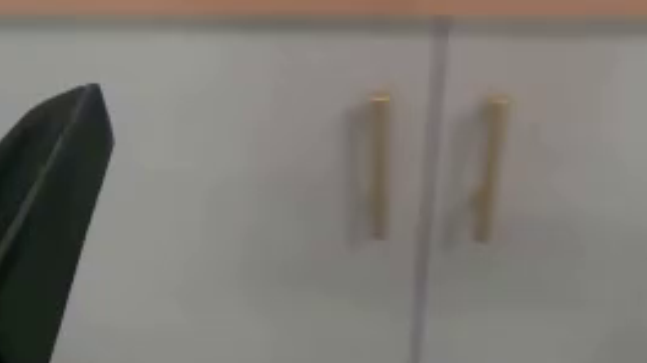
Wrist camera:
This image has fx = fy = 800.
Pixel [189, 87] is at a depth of 542 millimeters.
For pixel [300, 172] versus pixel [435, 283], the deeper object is pixel [435, 283].
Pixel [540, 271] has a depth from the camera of 681 millimeters.
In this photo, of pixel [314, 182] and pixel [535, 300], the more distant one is pixel [535, 300].
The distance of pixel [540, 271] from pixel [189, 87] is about 340 millimeters.
